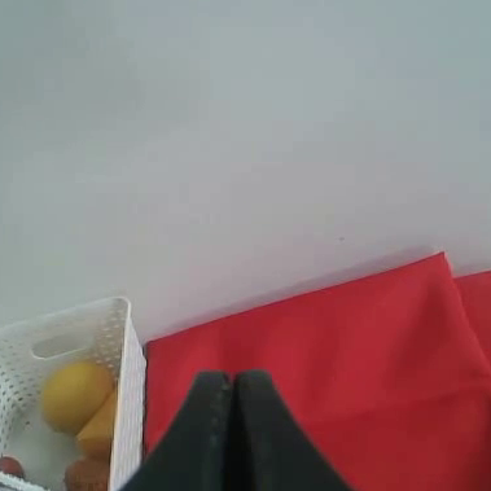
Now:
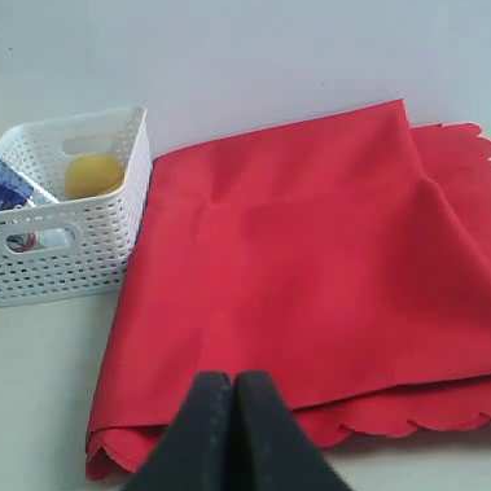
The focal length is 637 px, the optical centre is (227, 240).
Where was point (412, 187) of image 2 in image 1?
[482, 403]
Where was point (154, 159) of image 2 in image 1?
[148, 349]
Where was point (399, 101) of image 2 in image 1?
[440, 256]
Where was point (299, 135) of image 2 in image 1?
[322, 311]
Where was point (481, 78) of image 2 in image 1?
out of view
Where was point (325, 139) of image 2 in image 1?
[356, 318]
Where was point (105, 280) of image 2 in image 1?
out of view
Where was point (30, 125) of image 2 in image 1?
out of view
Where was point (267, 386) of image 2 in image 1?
on the gripper
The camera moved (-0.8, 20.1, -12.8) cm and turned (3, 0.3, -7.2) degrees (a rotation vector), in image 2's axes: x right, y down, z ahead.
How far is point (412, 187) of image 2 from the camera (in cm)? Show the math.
Match in image 1: (482, 403)
Lens distortion: small
With the camera's turn undone = (482, 403) rotated by (-3, -0.3, 7.2) degrees = (457, 470)
Parallax in y = 470 − 187 = 283 px
Pixels from centre = 470 − 240 = 230 px
Depth = (focal length × move down − pixels from centre × move ahead) ÷ parallax = (637 × 20.1 − 230 × (-12.8)) ÷ 283 = (12803.7 − (-2944)) ÷ 283 = 15747.7 ÷ 283 = 55.6 cm
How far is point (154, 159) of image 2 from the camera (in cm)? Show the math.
Match in image 1: (148, 349)
Lens distortion: small
With the camera's turn undone = (148, 349) rotated by (-3, -0.3, 7.2) degrees = (129, 373)
Parallax in y = 373 − 159 = 214 px
Pixels from centre = 373 − 240 = 133 px
Depth = (focal length × move down − pixels from centre × move ahead) ÷ parallax = (637 × 20.1 − 133 × (-12.8)) ÷ 214 = (12803.7 − (-1702.4)) ÷ 214 = 14506.1 ÷ 214 = 67.8 cm
